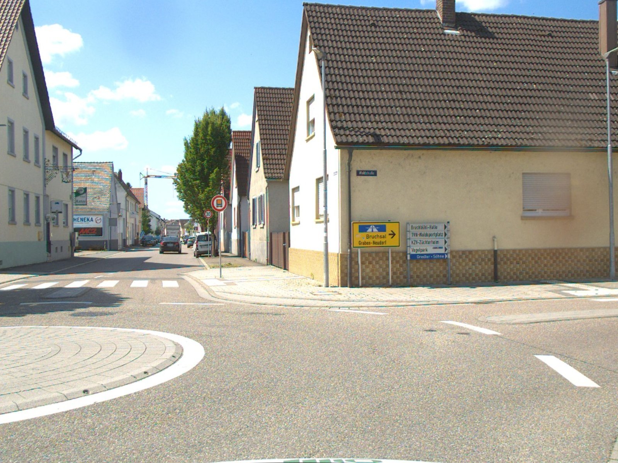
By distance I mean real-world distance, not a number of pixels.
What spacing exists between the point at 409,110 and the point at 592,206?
6302 millimetres

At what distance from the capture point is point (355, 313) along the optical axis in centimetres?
1206

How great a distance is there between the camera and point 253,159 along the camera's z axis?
37000 mm

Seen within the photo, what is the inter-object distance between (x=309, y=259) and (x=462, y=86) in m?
7.35

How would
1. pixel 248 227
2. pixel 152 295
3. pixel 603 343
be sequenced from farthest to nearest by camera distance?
pixel 248 227, pixel 152 295, pixel 603 343

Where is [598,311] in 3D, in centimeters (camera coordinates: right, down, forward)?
(525, 139, 1143)

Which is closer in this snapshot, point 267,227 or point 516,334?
point 516,334

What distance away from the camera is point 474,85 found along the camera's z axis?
19.9 m

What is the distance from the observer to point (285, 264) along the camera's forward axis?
1060 inches

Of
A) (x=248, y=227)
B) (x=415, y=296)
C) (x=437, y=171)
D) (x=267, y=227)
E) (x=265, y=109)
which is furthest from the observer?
(x=248, y=227)

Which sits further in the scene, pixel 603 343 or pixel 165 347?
pixel 603 343

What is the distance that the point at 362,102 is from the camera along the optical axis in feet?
61.2

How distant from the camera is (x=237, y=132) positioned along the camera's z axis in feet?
154

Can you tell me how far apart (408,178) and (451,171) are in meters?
1.48

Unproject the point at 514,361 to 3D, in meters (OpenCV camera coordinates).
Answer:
(2.40, 1.45, 7.36)

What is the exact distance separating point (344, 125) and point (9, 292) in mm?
10837

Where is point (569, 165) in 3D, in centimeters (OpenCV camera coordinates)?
(790, -190, 1900)

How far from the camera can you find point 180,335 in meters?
9.13

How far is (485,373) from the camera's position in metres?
6.71

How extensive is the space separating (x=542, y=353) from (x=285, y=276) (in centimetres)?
1536

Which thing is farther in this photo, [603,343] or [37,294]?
[37,294]

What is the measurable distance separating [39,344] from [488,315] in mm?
7310

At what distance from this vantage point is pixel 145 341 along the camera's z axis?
8326 millimetres
